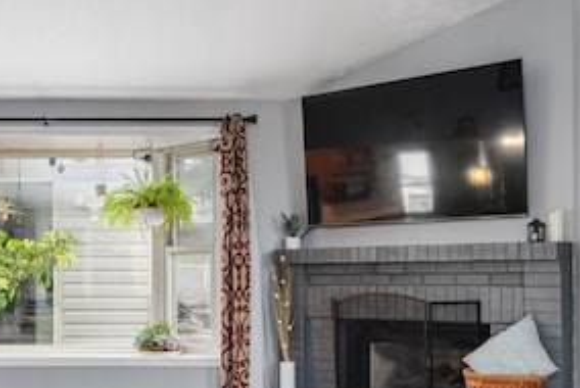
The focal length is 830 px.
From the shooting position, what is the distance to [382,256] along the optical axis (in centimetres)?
489

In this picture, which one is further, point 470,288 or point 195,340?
point 195,340

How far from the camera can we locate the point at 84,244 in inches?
235

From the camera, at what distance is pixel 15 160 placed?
236 inches

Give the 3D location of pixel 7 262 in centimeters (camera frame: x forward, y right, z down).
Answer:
(573, -202, 48)

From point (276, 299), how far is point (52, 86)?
77.6 inches

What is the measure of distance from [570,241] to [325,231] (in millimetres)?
1526

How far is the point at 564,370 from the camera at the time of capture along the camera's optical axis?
14.3 ft

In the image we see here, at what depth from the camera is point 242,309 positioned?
5275 millimetres

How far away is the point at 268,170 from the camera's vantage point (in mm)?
5498

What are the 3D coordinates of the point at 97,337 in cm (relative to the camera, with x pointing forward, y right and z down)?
(586, -140, 104)

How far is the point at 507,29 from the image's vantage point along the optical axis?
4.72 m

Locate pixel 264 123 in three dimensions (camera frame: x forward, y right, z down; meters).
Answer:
(5.53, -0.18, -0.46)

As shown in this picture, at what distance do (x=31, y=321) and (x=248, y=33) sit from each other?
2661 millimetres

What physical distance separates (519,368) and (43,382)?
2977mm

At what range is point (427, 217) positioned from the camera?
15.9 ft

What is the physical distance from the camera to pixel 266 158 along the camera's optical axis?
551 cm

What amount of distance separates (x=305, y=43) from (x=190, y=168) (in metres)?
1.44

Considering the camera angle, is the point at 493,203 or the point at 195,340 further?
the point at 195,340

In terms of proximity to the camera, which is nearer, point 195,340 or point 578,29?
point 578,29

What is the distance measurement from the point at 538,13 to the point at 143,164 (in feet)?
9.32
